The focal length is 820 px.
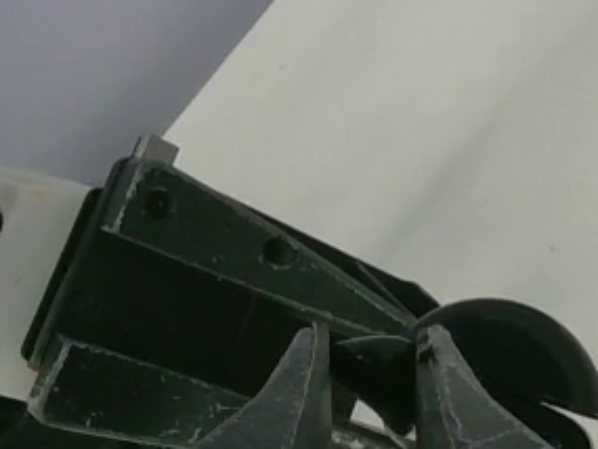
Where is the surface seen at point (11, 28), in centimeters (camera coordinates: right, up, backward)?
(-21.4, 14.7, -64.5)

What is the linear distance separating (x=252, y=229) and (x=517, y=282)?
10.33 inches

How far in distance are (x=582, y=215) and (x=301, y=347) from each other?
0.34m

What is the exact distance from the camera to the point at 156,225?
20.7 cm

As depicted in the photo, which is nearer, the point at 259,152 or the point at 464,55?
the point at 464,55

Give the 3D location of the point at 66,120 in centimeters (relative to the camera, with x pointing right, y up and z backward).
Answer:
(-19.2, 8.6, -70.8)

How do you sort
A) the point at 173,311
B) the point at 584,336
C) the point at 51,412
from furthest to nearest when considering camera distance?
the point at 584,336 → the point at 173,311 → the point at 51,412

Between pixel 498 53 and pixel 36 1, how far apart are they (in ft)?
1.16

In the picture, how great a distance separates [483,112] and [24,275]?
0.35 metres

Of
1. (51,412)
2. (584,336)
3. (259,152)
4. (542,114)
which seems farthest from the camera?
(259,152)

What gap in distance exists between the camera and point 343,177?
54.8 cm

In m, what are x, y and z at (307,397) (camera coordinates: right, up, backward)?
(0.001, -0.023, -0.107)

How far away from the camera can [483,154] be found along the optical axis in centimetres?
48.6

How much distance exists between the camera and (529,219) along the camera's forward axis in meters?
0.45

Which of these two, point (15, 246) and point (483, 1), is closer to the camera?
point (15, 246)

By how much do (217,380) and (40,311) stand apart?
1.93 inches

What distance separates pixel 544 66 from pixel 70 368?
14.70 inches

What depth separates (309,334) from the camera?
13.8 cm

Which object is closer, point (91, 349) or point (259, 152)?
point (91, 349)

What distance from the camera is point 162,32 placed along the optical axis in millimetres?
707

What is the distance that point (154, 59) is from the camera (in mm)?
718

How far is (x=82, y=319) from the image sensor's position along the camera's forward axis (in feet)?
0.69

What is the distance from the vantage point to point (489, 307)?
171 mm
